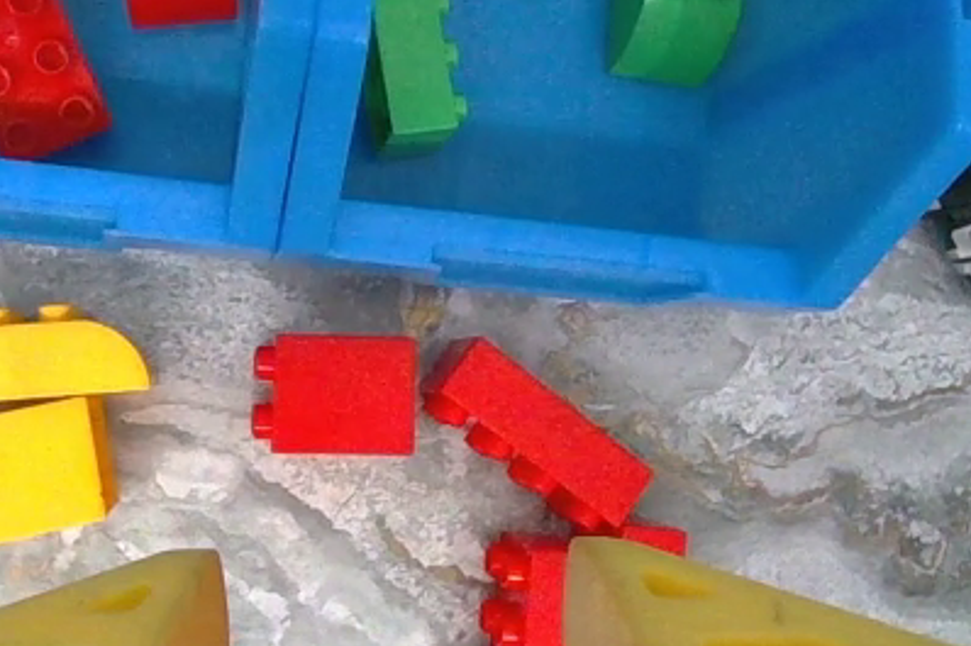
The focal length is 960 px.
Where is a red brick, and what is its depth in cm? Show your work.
Position in the image: (335, 396)
Opposite edges: (335, 335), (335, 454)
Size in the image = 454 - 335 = 119 px
Physical size ≈ 3.2 cm
Distance = focal length × physical size / size in the image = 960 × 3.2 / 119 = 25.8 cm
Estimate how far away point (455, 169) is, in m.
0.299
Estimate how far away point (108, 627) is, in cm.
7.3
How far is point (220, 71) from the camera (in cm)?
29.0
